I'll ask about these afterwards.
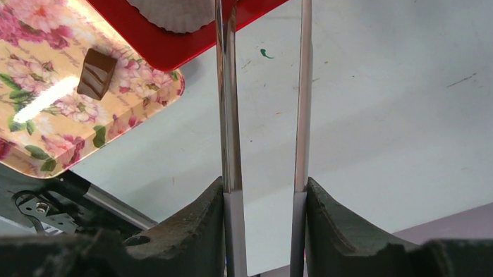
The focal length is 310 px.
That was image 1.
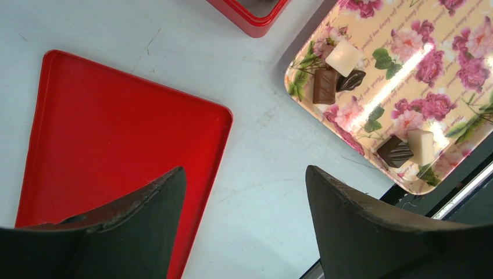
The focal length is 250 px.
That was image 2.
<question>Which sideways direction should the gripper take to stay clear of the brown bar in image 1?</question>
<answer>right</answer>
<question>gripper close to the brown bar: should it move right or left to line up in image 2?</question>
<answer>right</answer>
